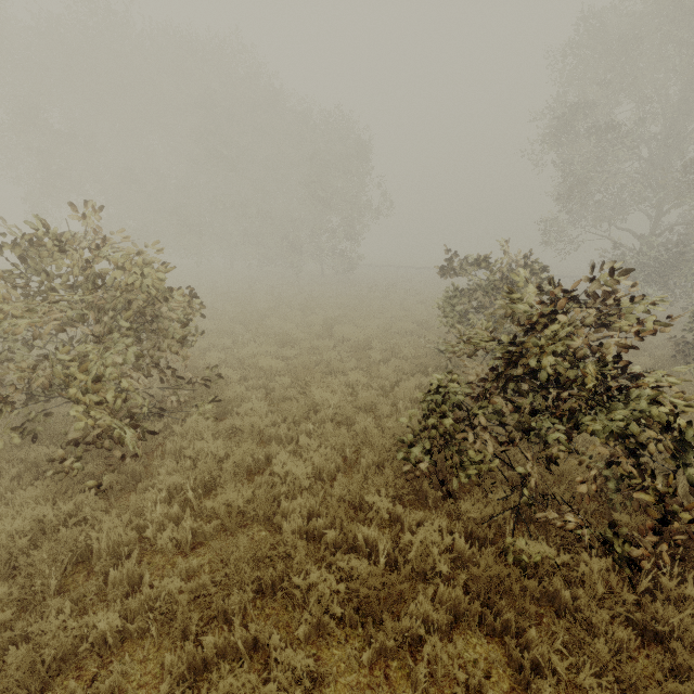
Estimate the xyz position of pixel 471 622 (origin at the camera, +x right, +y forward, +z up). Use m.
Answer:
(1.27, 3.56, -2.83)

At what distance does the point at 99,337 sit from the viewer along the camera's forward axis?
5.09m

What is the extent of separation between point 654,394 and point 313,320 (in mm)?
11489

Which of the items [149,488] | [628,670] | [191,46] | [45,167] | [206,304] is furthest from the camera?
[191,46]

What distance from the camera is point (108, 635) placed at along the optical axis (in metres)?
3.18

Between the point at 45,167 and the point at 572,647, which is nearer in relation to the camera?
the point at 572,647

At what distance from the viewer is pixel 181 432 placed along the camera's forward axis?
5.91 m

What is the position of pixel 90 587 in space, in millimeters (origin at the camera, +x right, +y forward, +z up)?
(-2722, 3684, -2550)

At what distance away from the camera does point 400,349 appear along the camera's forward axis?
11.0 meters

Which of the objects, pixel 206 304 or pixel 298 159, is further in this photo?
pixel 298 159

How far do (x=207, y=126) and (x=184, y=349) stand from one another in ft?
73.2

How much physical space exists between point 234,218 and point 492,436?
26396 millimetres

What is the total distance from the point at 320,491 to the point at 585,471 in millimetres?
4096

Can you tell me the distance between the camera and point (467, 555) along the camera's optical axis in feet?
13.7

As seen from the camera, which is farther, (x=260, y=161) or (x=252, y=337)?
(x=260, y=161)

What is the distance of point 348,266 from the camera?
2714 centimetres

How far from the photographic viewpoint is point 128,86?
2444 centimetres

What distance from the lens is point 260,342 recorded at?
1120cm

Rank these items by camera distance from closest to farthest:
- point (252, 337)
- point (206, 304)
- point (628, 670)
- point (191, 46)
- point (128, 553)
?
point (628, 670), point (128, 553), point (252, 337), point (206, 304), point (191, 46)

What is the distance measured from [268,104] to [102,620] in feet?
98.5

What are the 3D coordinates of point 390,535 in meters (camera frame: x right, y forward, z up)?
(0.59, 4.65, -2.52)

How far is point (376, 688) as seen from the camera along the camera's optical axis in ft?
9.93

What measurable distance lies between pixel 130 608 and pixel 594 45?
2799 cm
